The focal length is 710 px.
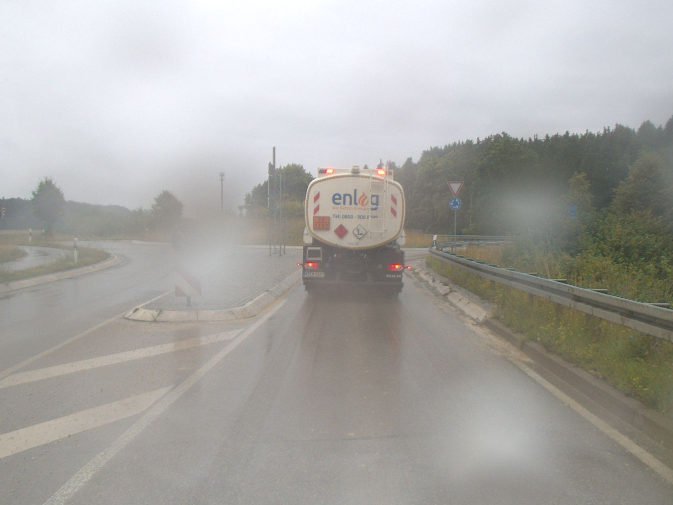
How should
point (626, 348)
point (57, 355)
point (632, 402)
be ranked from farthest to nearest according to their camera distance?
point (57, 355)
point (626, 348)
point (632, 402)

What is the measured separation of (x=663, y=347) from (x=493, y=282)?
10116 millimetres

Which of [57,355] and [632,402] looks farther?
[57,355]

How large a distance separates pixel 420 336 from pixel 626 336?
8210 mm

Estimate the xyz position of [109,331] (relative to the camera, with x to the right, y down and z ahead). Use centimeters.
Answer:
(-420, 138, 1325)

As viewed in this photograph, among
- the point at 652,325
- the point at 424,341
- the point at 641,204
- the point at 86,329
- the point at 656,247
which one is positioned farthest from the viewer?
the point at 641,204

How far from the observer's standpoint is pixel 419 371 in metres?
16.7

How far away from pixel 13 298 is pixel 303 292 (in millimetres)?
10532

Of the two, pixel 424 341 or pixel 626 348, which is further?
pixel 424 341

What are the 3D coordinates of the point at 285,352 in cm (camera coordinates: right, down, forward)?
(-119, 221, 1665)

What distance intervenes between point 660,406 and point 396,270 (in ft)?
34.8

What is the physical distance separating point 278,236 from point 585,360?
7.20 metres

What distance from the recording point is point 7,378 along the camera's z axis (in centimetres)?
783

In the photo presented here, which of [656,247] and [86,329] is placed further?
[656,247]

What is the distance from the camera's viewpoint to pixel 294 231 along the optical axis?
55.5 ft

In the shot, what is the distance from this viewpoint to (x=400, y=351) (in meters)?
16.7

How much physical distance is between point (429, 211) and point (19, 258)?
2311cm

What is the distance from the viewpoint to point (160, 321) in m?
13.4

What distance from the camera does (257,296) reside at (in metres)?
13.9

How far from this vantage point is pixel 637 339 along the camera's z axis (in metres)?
8.05

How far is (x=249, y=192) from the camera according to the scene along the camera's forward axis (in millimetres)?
13848

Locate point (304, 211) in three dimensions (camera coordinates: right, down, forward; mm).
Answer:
(-754, -911, 16864)

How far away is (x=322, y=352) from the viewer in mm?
16719
